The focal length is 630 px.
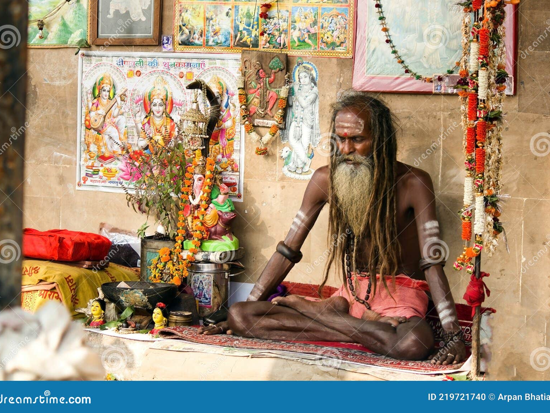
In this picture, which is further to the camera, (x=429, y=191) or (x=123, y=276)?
(x=123, y=276)

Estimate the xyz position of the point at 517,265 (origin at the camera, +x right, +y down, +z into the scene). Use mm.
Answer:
(2141, 523, 5550)

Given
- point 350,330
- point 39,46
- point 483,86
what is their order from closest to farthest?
point 483,86 < point 350,330 < point 39,46

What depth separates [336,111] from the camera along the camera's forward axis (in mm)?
5238

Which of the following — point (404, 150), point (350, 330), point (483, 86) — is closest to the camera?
point (483, 86)

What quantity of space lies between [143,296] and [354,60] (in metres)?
2.90

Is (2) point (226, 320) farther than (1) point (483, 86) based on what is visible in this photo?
Yes

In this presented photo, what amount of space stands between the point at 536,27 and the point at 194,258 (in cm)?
365

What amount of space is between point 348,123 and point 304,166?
1212 millimetres

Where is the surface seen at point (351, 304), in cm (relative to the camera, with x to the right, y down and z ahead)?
(63, 80, 515)

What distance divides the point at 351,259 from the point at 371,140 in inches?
39.2

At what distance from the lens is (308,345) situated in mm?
4890

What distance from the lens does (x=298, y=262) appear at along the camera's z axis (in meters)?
6.11

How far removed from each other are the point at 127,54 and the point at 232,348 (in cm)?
359

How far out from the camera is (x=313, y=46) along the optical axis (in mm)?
6094

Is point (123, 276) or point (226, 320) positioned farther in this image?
point (123, 276)

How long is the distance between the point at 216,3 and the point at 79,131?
2147 millimetres

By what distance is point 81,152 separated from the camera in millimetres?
7083

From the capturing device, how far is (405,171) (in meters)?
5.16

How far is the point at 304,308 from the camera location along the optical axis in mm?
5117

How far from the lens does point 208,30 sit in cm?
639

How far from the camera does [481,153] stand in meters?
3.85

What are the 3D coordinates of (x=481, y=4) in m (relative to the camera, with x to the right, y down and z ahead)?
(1.25, -1.23, 3.81)
